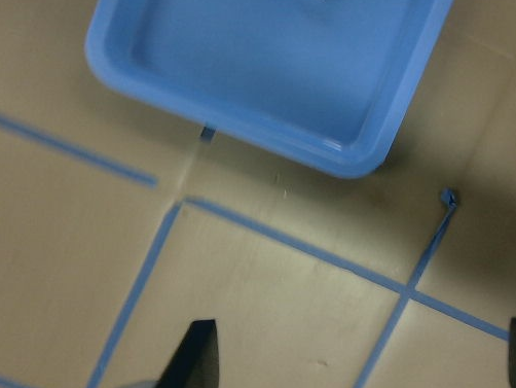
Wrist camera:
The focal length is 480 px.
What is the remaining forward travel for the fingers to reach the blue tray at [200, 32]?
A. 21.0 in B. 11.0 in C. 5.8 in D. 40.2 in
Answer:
B.
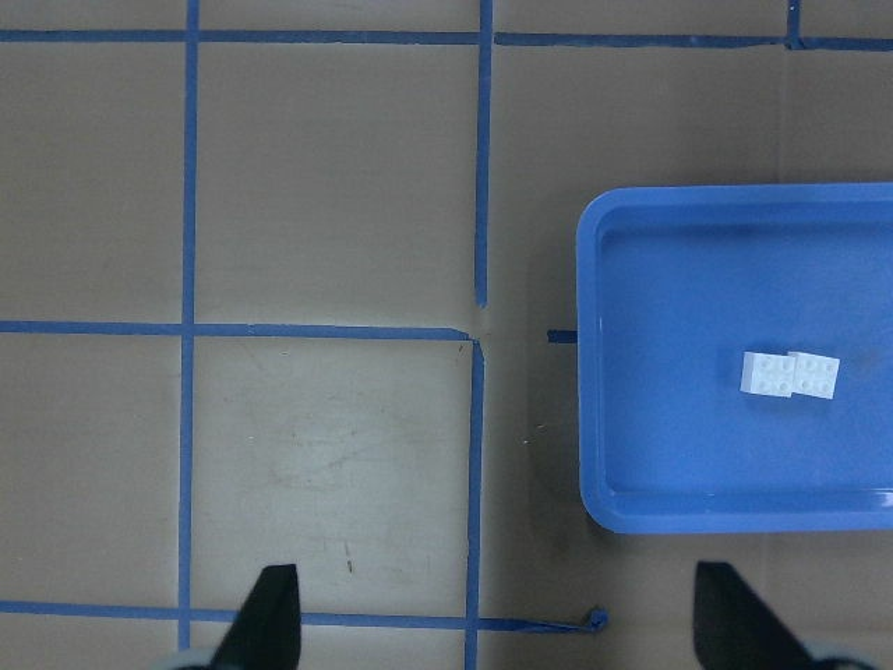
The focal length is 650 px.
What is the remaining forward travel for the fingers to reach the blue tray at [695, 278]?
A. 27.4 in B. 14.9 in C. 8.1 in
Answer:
B.
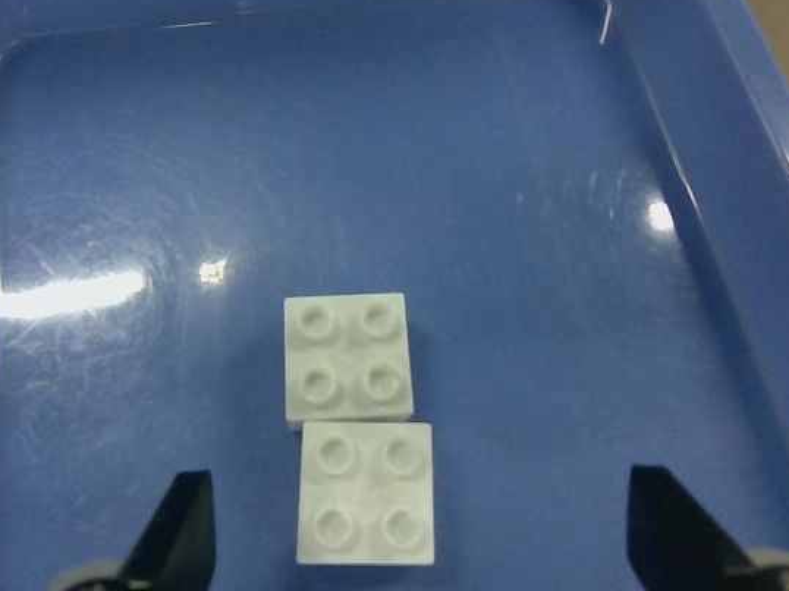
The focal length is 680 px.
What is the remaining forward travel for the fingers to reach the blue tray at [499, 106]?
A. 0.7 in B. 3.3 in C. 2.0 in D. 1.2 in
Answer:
B.
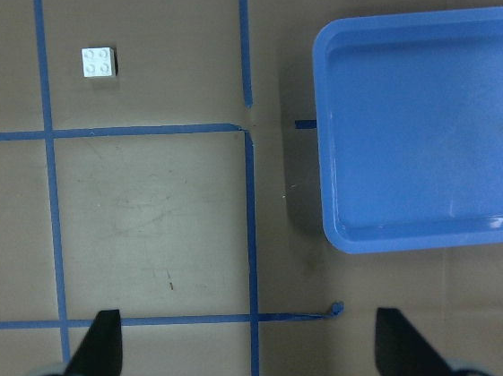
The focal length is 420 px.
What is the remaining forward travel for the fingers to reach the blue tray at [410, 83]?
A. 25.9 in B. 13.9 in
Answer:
B.
